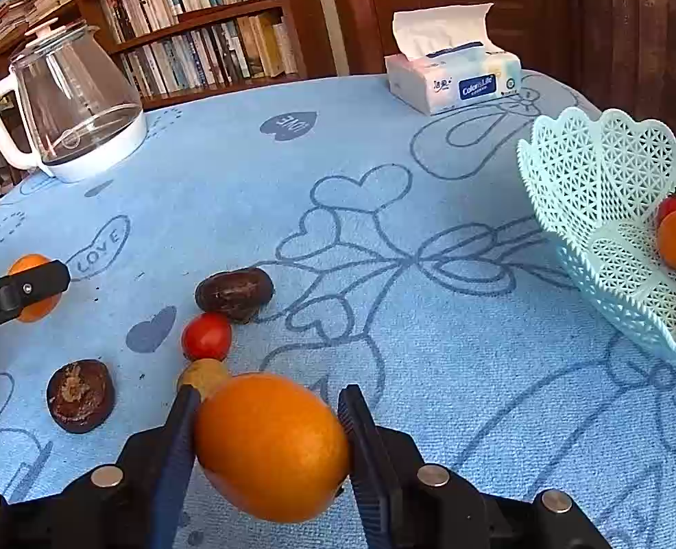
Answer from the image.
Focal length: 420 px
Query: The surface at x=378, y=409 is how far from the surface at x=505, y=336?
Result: 7.4 centimeters
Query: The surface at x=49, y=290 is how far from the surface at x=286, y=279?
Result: 13.9 centimeters
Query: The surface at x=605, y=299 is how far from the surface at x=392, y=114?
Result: 32.0 centimeters
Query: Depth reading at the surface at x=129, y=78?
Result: 139.6 centimeters
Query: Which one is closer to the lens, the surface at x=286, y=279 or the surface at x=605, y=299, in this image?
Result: The surface at x=605, y=299
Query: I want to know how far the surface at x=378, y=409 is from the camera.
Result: 17.8 centimeters
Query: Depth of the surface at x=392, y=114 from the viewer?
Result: 40.7 centimeters
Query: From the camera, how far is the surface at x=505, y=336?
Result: 19.7 centimeters
